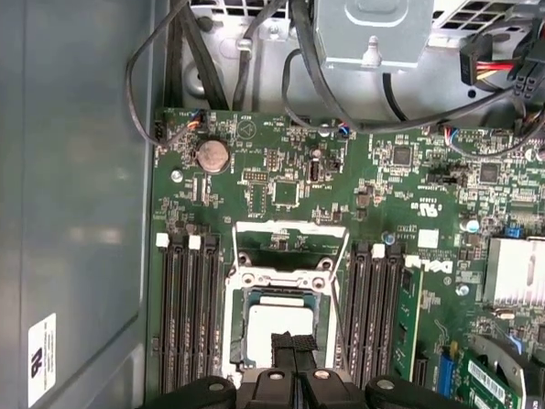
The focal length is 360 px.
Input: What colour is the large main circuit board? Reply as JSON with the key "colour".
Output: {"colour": "green"}
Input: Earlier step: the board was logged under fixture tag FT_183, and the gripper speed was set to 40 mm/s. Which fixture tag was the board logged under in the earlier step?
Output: The board was logged under fixture tag FT_183.
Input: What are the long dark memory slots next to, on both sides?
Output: They are on either side of the processor socket with its metal frame.
Input: please estimate depth for the spot at (92,101)
Reply in plain English.
Output: Approximately 162 mm.
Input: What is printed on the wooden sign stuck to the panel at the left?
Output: It's not a wooden sign but a white label, marked R2.
